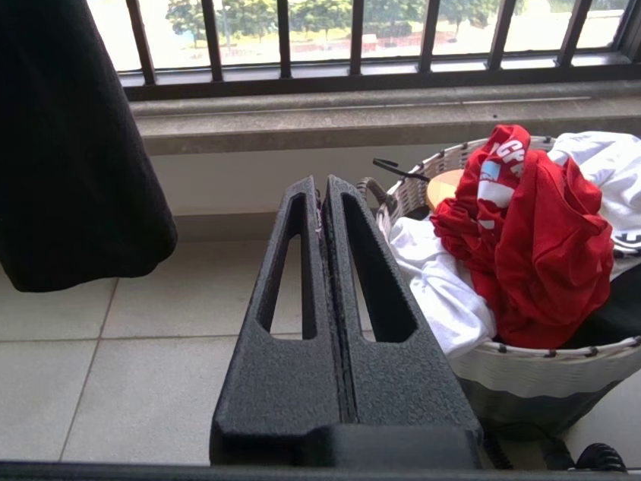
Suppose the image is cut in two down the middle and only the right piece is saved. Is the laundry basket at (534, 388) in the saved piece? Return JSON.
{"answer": "yes"}
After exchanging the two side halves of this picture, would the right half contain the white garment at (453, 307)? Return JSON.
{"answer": "no"}
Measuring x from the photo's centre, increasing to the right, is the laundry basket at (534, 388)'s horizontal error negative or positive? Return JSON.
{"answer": "positive"}
